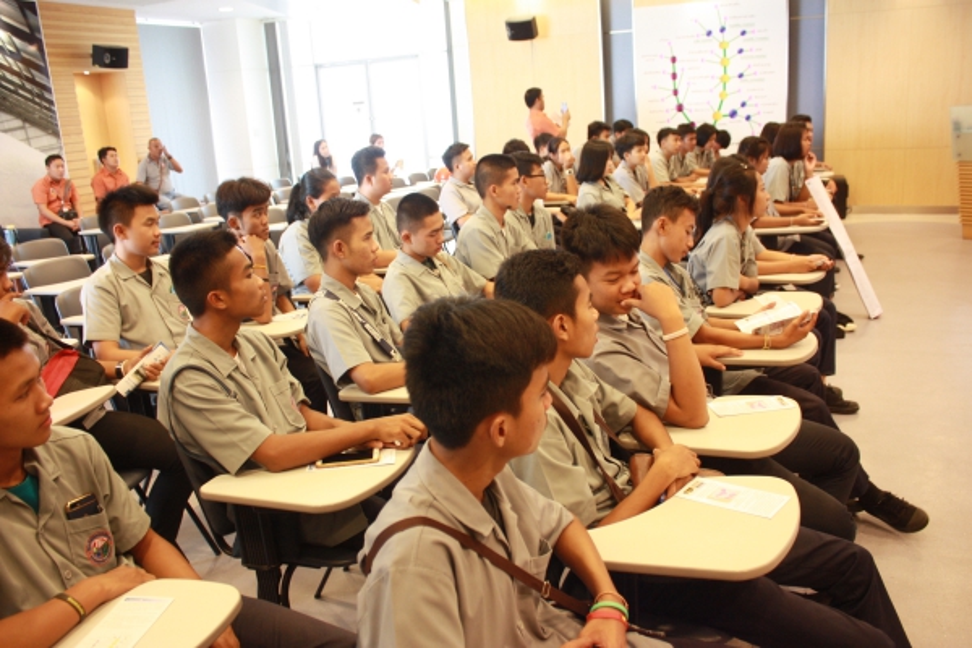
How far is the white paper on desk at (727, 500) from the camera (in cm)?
169.7
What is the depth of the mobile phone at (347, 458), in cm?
201.0
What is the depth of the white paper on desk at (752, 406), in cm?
222.7
